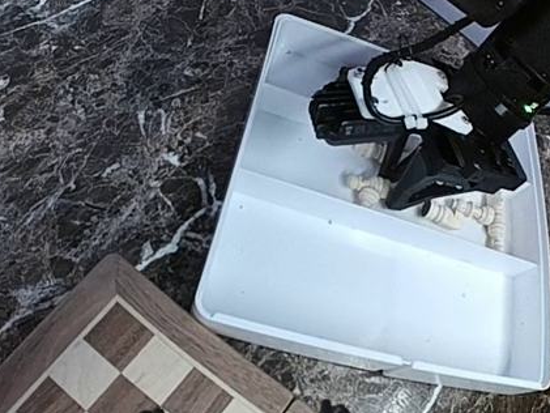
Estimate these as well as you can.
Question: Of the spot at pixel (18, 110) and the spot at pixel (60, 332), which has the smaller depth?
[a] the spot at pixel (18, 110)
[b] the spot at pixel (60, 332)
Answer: [b] the spot at pixel (60, 332)

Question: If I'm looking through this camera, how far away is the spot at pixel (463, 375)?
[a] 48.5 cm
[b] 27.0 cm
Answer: [b] 27.0 cm

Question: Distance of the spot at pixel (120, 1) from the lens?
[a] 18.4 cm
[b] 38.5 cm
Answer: [b] 38.5 cm

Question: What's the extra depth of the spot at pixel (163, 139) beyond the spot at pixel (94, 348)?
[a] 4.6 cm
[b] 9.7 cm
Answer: [b] 9.7 cm

